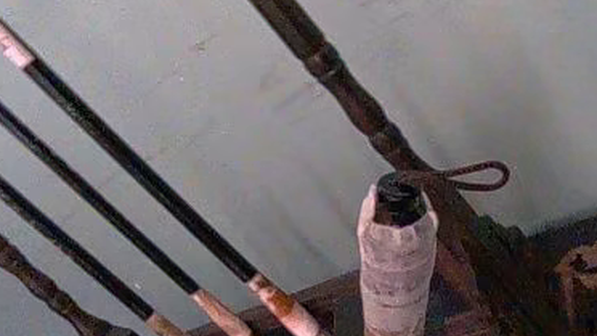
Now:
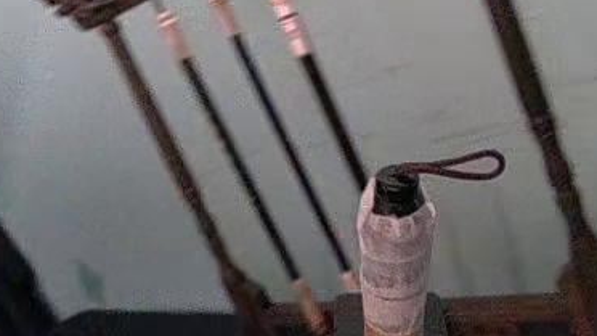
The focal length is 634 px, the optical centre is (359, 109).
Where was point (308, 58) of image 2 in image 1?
[38, 65]
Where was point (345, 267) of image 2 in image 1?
[192, 288]
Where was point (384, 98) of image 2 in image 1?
[207, 79]
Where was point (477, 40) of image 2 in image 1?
out of view
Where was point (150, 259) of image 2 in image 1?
[56, 321]
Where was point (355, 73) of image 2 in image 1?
[166, 61]
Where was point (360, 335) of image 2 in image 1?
on the gripper
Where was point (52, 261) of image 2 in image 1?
out of view
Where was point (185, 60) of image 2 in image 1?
out of view
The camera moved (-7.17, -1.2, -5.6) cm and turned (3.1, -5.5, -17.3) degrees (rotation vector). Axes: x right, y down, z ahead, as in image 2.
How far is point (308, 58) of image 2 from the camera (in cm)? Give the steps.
In image 1: (38, 65)
Lens distortion: small
Without the rotation = (38, 65) rotated by (-3.1, 5.5, 17.3) degrees = (133, 20)
Shift in x = 133 - 308 = -175 px
Pixels from centre = 133 - 359 = -226 px
Depth = (focal length * move right - pixels from centre * move ahead) / shift = (634 * (-7.17) - (-226) * (-5.6)) / (-175) = (-4545.78 - 1265.6) / (-175) = -5811.38 / (-175) = 33.2 cm
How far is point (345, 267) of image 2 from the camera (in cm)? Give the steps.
In image 1: (192, 288)
Lens distortion: small
Without the rotation = (192, 288) rotated by (-3.1, 5.5, 17.3) degrees = (203, 272)
Shift in x = 203 - 345 = -142 px
Pixels from centre = 203 - 359 = -156 px
Depth = (focal length * move right - pixels from centre * move ahead) / shift = (634 * (-7.17) - (-156) * (-5.6)) / (-142) = (-4545.78 - 873.6) / (-142) = -5419.38 / (-142) = 38.2 cm
